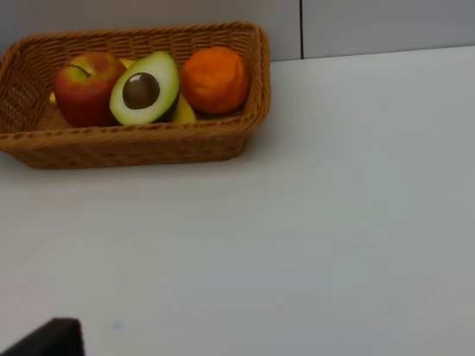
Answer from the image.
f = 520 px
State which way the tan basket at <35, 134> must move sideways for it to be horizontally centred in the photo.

right

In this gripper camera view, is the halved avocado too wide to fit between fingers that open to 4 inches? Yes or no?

no

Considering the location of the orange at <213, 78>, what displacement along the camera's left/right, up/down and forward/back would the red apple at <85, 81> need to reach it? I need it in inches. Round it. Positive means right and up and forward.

(+5, +0, +1)

